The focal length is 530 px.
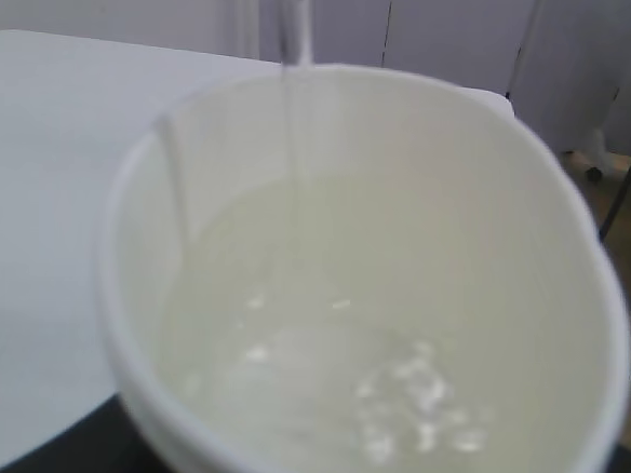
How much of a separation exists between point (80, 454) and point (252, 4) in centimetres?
138.9

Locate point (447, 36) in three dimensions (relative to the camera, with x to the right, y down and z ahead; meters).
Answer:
(0.395, -0.598, 1.581)

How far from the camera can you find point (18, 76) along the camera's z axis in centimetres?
51.6

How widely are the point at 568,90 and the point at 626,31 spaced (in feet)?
0.74

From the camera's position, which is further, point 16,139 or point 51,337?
point 16,139

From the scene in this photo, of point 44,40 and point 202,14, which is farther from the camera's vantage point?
point 202,14

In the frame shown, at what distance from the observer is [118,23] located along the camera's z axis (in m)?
0.83

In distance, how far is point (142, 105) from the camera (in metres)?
0.48

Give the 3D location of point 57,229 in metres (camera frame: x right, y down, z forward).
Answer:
(-0.161, -0.004, 0.334)

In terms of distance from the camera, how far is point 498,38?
158.9 cm

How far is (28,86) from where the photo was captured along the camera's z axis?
0.50 m

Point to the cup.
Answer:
(574, 273)

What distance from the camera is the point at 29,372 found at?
25.1 cm

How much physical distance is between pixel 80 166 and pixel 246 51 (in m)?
1.05

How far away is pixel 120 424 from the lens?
0.260ft

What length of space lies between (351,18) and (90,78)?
1.18 meters

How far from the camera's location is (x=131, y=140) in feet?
1.41

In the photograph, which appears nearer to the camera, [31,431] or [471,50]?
[31,431]
